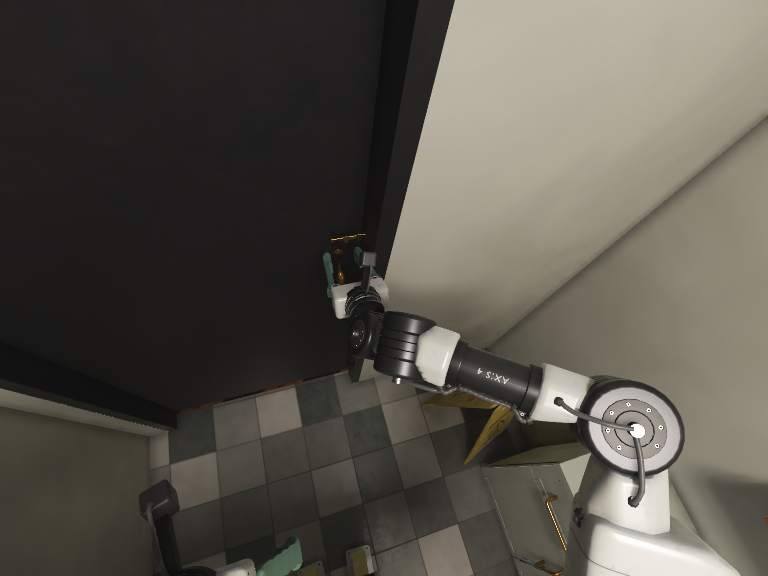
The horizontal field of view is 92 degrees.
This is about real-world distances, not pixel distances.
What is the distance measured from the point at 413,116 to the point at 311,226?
1.180ft

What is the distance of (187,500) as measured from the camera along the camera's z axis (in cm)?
163.9

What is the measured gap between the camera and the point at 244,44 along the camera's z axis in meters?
0.439

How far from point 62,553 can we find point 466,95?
5.079ft

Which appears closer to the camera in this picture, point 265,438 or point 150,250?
point 150,250

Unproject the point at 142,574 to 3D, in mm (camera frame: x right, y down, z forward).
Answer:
(-931, 1105, 1440)

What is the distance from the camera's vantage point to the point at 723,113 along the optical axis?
70.1 cm

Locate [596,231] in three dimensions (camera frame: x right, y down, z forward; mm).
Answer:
(593, -158, 1043)

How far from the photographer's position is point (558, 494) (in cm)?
117.9

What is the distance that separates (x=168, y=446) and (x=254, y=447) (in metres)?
0.386

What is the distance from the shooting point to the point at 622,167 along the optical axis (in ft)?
2.536

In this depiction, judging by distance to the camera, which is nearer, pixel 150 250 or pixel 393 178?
pixel 393 178

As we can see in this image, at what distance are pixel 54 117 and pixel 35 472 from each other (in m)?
1.075

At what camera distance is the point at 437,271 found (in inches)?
38.57

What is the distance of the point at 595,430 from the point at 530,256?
725mm

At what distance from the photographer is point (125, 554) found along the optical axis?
1.358m

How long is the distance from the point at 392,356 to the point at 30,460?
117.1 centimetres

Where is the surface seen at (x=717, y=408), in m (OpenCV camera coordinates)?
(0.860, 0.311, 0.962)

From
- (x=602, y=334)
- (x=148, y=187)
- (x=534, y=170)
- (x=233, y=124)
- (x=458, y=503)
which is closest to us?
(x=233, y=124)

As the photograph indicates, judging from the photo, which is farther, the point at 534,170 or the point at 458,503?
the point at 458,503

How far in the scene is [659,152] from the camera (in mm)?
761

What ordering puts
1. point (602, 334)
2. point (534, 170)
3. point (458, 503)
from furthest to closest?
point (458, 503) → point (602, 334) → point (534, 170)

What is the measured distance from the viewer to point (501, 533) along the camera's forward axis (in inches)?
67.83
